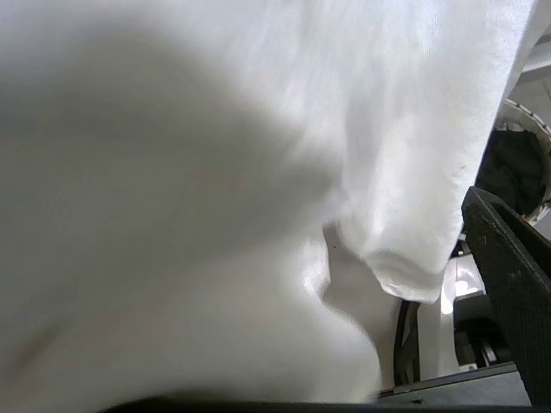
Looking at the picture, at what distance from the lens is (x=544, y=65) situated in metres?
1.071

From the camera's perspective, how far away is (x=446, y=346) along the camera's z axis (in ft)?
2.698

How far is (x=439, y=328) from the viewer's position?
0.838m

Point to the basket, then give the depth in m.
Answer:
(548, 155), 0.781 m

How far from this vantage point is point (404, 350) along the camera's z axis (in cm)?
90.2

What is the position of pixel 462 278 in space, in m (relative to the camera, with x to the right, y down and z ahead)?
(0.436, 0.168, 0.842)

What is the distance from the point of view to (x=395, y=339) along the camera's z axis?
997 mm

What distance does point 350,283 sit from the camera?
3.751 ft

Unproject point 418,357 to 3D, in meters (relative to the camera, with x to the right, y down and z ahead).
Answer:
(0.337, 0.355, 0.852)

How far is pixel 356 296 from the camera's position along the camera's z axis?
112.5 centimetres

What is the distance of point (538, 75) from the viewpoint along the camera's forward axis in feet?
3.663
